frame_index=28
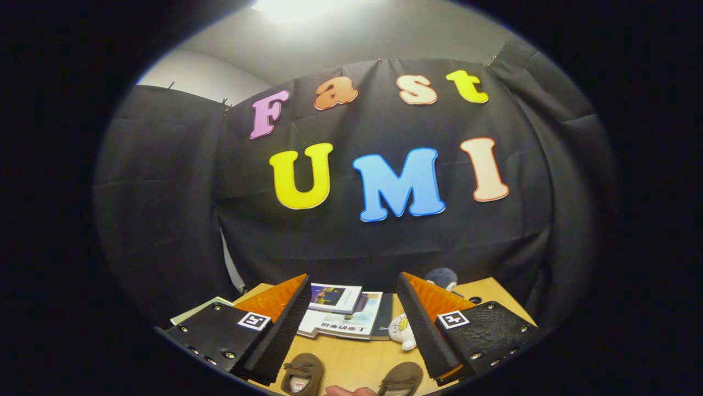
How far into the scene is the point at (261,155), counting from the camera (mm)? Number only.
856
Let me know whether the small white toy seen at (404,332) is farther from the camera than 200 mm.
yep
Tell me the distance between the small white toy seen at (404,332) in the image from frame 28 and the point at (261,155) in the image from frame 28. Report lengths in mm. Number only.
1075
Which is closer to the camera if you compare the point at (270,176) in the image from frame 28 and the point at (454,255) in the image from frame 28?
point at (454,255) in the image from frame 28
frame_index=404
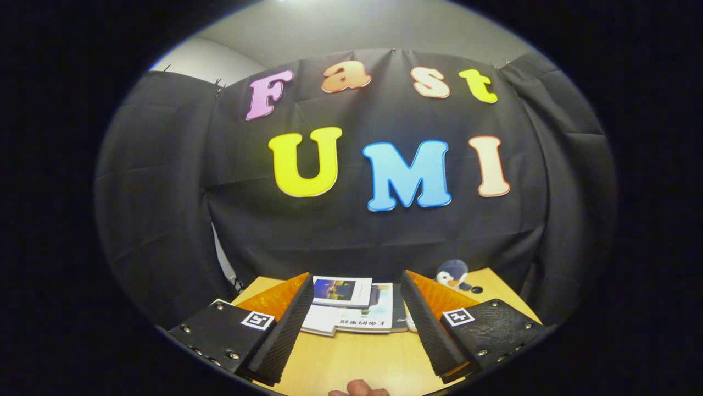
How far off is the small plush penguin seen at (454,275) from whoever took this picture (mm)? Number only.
428
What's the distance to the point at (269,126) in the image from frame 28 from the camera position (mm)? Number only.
851
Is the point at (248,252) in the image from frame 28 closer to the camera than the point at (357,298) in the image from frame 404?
nope
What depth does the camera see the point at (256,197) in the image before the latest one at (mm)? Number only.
856
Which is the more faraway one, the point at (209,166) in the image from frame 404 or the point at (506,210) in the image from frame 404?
point at (209,166) in the image from frame 404
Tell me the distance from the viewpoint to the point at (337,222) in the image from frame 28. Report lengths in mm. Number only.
757
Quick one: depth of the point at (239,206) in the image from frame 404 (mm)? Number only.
798
